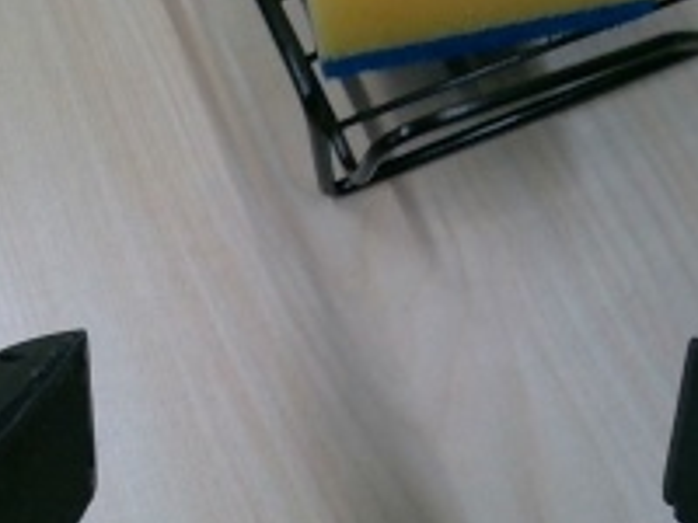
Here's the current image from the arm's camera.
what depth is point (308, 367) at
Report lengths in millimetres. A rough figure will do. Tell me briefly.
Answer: In camera coordinates, point (308, 367) has a depth of 176 millimetres.
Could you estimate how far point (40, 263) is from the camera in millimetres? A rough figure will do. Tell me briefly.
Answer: Looking through the camera, point (40, 263) is about 188 millimetres away.
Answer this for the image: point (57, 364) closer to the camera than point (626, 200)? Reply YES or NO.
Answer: YES
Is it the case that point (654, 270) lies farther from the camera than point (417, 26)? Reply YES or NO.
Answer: YES
